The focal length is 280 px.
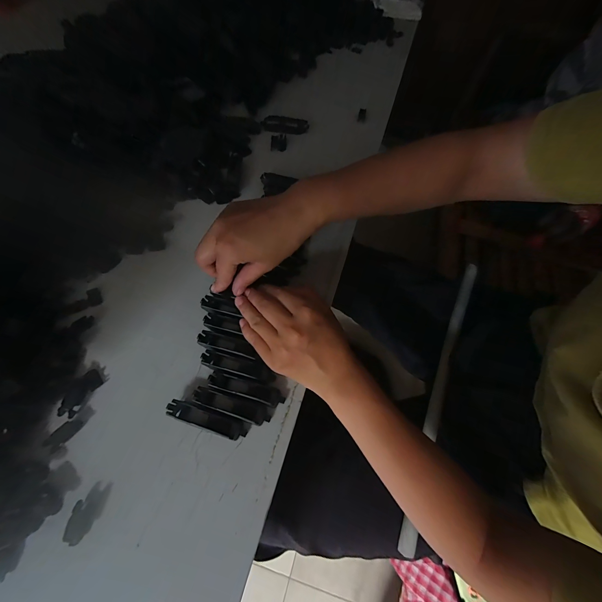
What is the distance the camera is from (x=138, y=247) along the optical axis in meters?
0.35

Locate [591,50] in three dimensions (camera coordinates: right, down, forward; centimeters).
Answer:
(72.4, -62.3, 69.4)

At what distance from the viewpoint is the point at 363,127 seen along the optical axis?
1.551 feet

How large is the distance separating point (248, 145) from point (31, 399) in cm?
40.6

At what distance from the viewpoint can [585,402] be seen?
8.01 inches

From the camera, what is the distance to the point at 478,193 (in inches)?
11.15

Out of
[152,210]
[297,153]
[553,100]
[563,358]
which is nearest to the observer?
[563,358]

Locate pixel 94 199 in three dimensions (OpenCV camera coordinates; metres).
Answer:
(-0.251, -0.124, 0.339)

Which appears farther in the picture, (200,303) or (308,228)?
(200,303)

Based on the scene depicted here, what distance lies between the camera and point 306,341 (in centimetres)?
24.9

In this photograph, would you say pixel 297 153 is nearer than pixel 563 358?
No

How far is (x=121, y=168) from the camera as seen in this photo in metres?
0.35

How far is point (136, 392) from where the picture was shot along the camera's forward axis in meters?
0.28

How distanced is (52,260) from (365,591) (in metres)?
0.90

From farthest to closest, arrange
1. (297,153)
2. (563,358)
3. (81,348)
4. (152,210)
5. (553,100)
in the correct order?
(553,100) → (297,153) → (152,210) → (81,348) → (563,358)

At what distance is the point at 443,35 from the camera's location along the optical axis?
3.745 feet

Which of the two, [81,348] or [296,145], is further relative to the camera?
[296,145]

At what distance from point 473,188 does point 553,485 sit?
1.007 ft

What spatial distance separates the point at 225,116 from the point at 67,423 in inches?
17.41

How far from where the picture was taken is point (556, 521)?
0.919ft

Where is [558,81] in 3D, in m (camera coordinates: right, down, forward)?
(0.677, -0.578, 0.733)

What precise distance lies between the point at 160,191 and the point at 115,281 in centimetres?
13.2

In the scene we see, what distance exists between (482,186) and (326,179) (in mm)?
152
